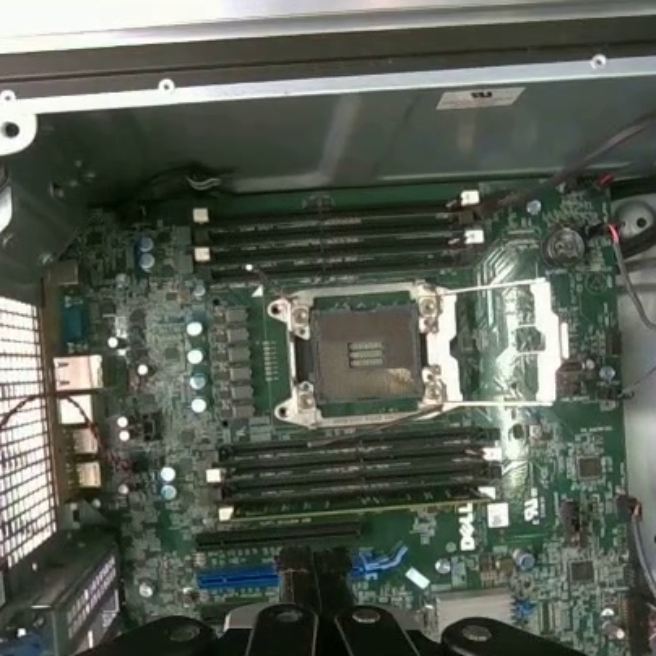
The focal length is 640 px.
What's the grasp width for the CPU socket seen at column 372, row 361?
Maybe 8.6 centimetres.
